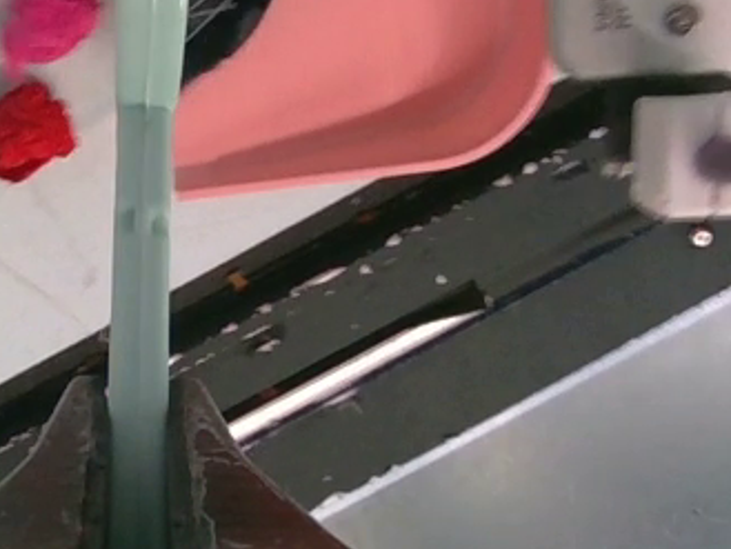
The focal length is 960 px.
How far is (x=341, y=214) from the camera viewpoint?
1.370 ft

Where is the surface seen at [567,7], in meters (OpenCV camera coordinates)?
(0.034, -0.046, 0.178)

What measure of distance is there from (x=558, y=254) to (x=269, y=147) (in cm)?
17.1

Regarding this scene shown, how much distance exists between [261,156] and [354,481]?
0.19 m

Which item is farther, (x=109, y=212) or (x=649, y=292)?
(x=649, y=292)

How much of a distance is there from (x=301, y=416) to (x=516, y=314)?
0.11 metres

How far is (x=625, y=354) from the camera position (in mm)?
511

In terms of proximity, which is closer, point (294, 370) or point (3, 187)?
point (3, 187)

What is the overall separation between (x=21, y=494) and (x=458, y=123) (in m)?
0.27

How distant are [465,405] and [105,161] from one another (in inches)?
8.65

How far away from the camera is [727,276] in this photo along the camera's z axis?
1.678ft

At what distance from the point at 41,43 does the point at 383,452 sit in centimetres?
25.8

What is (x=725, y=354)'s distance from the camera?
540 millimetres

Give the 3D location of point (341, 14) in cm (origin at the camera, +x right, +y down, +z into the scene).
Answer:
(-1.0, -9.2, 34.4)

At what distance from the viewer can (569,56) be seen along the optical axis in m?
0.18

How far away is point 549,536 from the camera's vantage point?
0.55m

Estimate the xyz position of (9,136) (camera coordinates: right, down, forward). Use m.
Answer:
(-0.128, -0.050, 0.328)

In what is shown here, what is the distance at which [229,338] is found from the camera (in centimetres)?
41.5

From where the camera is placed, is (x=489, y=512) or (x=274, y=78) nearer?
(x=274, y=78)

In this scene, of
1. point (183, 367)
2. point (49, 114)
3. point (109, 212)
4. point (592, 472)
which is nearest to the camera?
point (49, 114)

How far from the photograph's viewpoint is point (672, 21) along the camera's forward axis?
17.2cm

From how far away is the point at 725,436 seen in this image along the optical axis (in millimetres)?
570

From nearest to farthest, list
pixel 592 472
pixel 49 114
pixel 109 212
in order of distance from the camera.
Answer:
pixel 49 114
pixel 109 212
pixel 592 472
